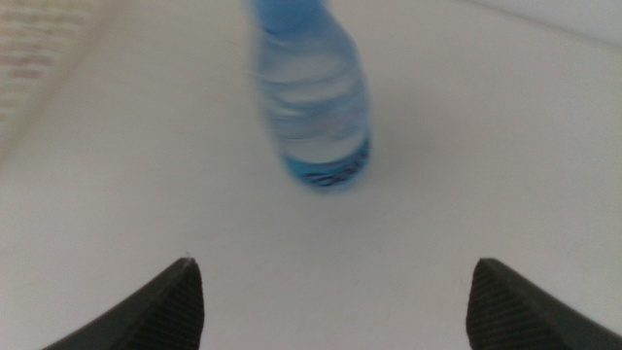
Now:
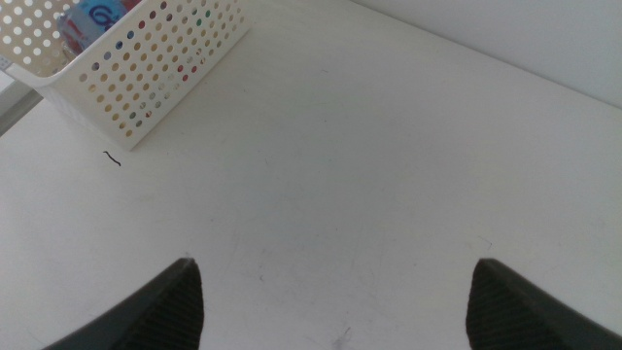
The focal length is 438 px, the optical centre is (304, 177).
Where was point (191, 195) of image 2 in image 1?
[54, 245]
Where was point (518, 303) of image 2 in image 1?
on the gripper
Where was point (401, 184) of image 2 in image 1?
[355, 195]
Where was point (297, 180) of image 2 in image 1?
[207, 205]
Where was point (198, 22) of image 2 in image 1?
out of view
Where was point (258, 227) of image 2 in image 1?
hidden
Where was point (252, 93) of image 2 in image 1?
[138, 83]
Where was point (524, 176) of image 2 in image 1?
[523, 166]
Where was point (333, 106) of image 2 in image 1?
[253, 91]
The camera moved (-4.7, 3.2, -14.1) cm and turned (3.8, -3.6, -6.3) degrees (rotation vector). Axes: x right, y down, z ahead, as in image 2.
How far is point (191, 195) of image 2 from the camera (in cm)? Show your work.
Match in image 1: (54, 245)
Lens distortion: small
Without the rotation = (54, 245) rotated by (-3.8, 3.6, 6.3) degrees = (80, 246)
Shift in x = 80 − 191 = -111 px
Pixels from centre = 80 − 304 = -224 px
Depth = (focal length × move right − pixels from centre × move ahead) ÷ shift = (438 × (-4.7) − (-224) × (-14.1)) ÷ (-111) = (-2058.6 − 3158.4) ÷ (-111) = -5217 ÷ (-111) = 47.0 cm
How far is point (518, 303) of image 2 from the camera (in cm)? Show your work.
Match in image 1: it moves with the camera, so can't triangulate
Estimated depth ≈ 9.2 cm
